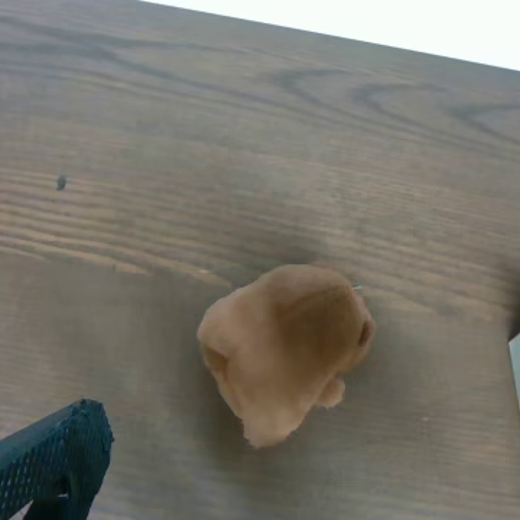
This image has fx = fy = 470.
The width of the plush toy is 9.7 centimetres.
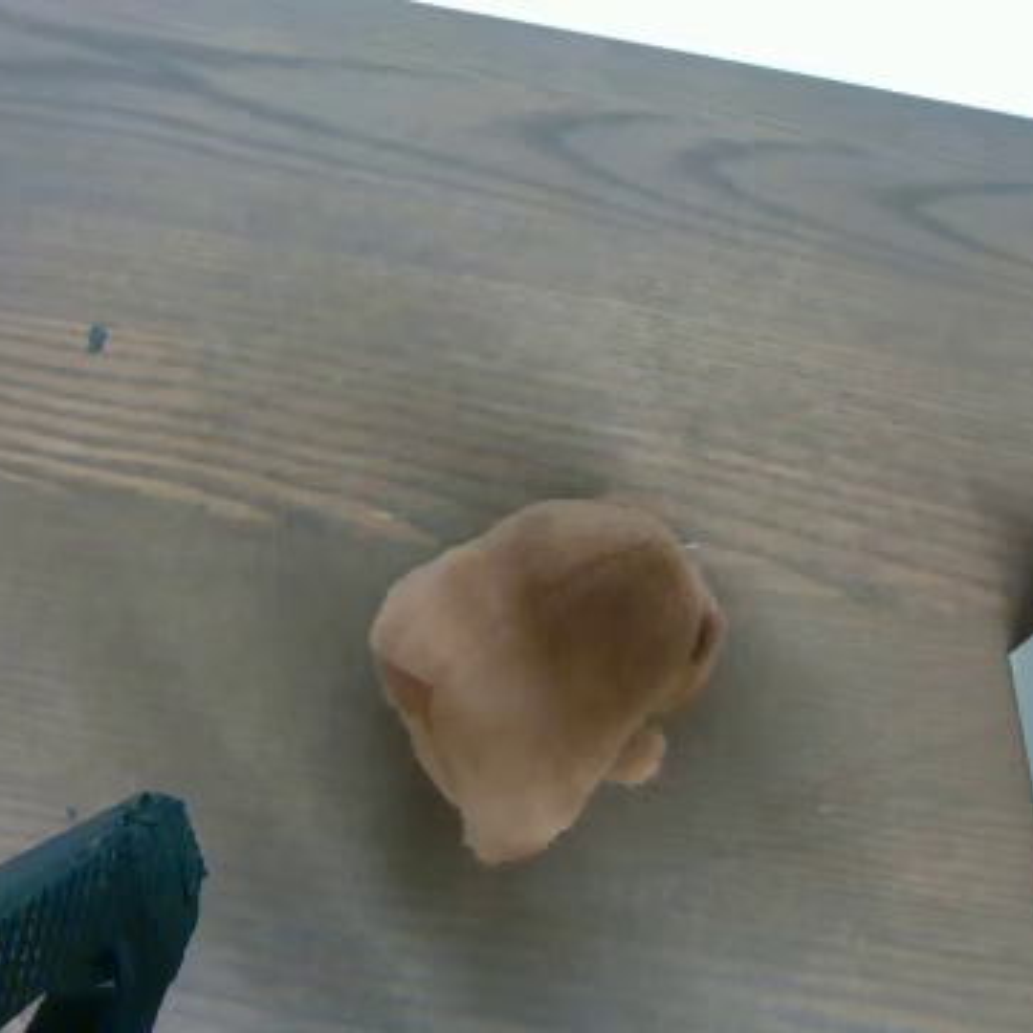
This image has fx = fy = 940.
The width of the brown plush toy is 9.6 centimetres.
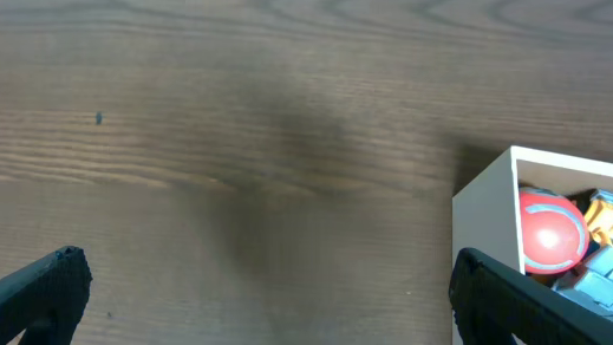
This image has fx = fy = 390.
The width of the red ball is 4.0 centimetres.
